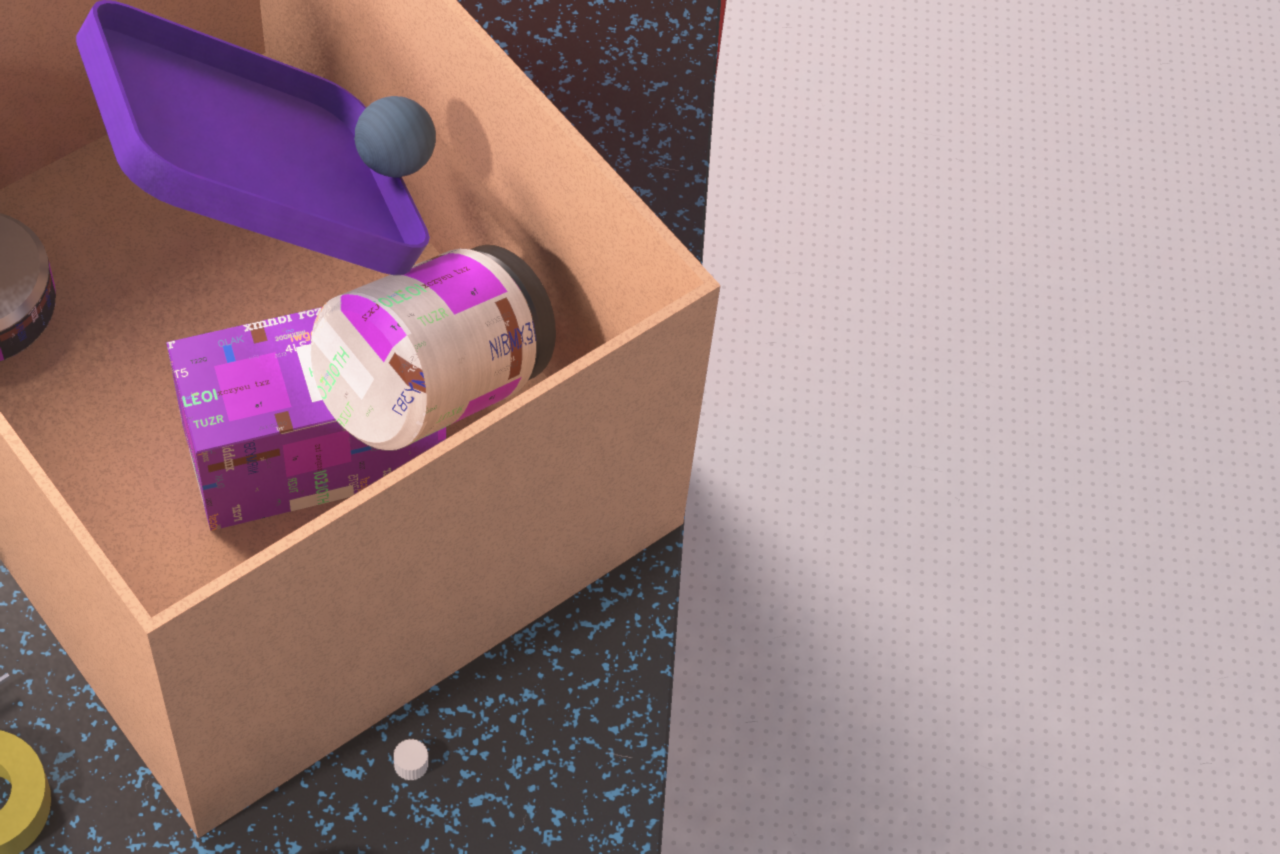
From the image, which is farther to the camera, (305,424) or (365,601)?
(305,424)

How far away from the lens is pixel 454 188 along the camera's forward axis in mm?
1275

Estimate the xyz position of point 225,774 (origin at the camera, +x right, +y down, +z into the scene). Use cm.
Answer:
(-19.5, 16.4, 112.4)

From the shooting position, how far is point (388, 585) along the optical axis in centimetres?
108.6

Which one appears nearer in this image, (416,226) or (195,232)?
(416,226)

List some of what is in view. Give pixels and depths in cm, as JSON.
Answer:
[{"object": "ball", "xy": [395, 136], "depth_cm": 115.4}, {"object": "cap", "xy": [411, 759], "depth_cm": 117.4}]

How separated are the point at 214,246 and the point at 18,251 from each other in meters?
0.110

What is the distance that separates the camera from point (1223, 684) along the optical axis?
2.082 meters

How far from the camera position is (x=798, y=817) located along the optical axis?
1.992 metres

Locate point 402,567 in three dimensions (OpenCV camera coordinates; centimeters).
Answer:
(-10.8, 6.4, 108.2)

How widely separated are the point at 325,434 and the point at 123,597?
23.6cm

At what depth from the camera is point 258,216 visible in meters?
1.084

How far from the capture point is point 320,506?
1255 mm

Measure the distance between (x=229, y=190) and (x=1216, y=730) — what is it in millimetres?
1256

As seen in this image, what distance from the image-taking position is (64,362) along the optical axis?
1.292 meters

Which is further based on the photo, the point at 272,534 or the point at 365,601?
the point at 272,534

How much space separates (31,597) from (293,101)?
0.284 m

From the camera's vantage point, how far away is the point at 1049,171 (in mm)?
2370
